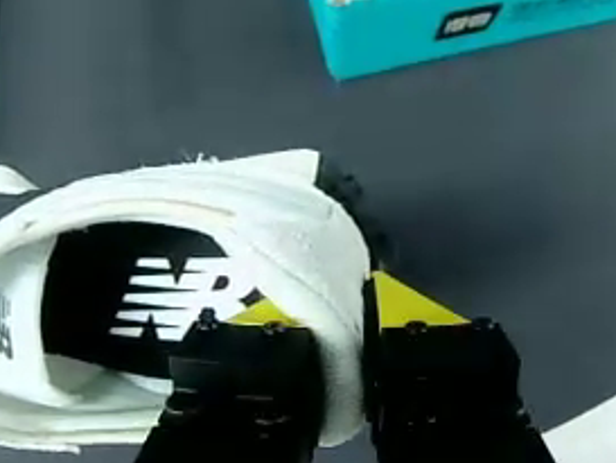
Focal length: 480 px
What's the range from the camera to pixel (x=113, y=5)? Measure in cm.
47.4

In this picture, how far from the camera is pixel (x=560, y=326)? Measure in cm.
43.2

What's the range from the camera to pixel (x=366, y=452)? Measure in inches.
17.2

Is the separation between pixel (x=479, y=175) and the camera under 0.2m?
Nope.

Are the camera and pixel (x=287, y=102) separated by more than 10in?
Yep.

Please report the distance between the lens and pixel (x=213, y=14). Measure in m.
0.465

